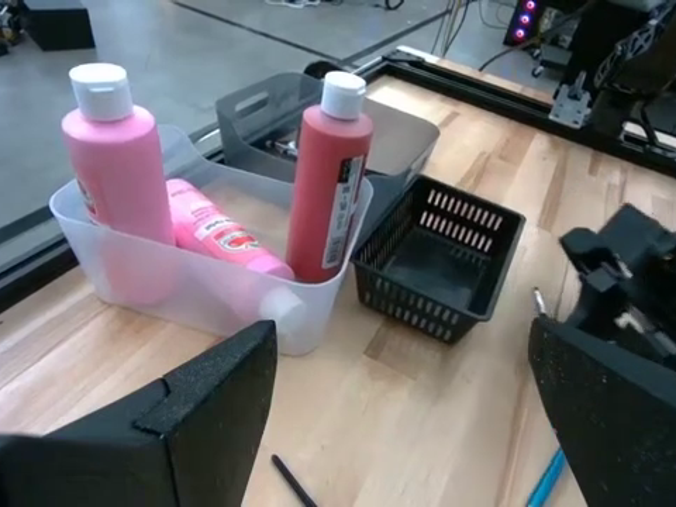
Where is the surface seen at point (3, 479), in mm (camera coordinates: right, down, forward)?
(-27, 18, 38)

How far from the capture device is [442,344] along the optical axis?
0.355 m

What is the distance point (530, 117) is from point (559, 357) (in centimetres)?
71.9

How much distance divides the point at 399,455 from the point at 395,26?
442.2 centimetres

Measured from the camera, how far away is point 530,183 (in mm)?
579

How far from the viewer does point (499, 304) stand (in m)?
0.399

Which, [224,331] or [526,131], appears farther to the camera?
[526,131]

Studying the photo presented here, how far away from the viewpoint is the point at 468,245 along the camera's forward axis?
1.461 ft

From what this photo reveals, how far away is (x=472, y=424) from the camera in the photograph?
304mm

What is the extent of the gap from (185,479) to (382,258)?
344 millimetres

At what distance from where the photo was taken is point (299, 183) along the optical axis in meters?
0.332

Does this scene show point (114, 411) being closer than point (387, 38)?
Yes

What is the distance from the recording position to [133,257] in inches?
11.78

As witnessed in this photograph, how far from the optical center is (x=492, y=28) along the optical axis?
14.048 feet

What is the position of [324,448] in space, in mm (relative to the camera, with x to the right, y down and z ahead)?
(-8, 121, 282)

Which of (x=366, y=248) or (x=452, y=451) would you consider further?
(x=366, y=248)

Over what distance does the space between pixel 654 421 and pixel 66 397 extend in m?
0.317

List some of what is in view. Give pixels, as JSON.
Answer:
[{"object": "clear bin", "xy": [106, 268]}]
